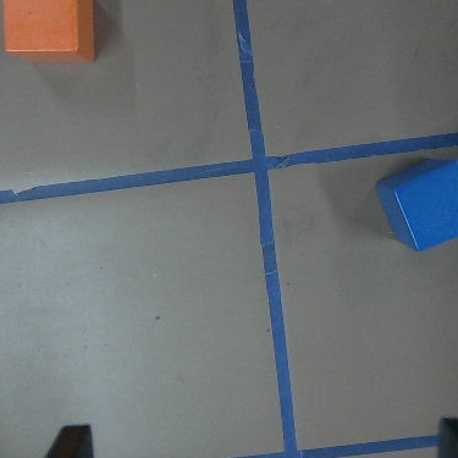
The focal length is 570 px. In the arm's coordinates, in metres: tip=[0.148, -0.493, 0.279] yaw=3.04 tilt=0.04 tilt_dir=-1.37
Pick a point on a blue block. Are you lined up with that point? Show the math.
Blue block: at (430, 204)
Where the gripper would land: (241, 277)
Offset right in the picture ≈ 0.128 m
Offset up in the picture ≈ 0.055 m
Picture right, in the arm's axes = (cos(yaw), sin(yaw)) = (cos(3.04), sin(3.04)) = (-0.995, 0.101)
Picture up, in the arm's axes = (-sin(yaw), cos(yaw)) = (-0.101, -0.995)
Move = offset right * picture right + offset up * picture up = 0.128 * (-0.995, 0.101) + 0.055 * (-0.101, -0.995) = (-0.133, -0.042) m
Target = tip + move = (0.148, -0.493) + (-0.133, -0.042) = (0.015, -0.535) m
Distance to move = sqrt((-0.133)^2 + (-0.042)^2) = 0.139 m
Lined up (within 0.02 m)? 0.139 >= 0.02, so no
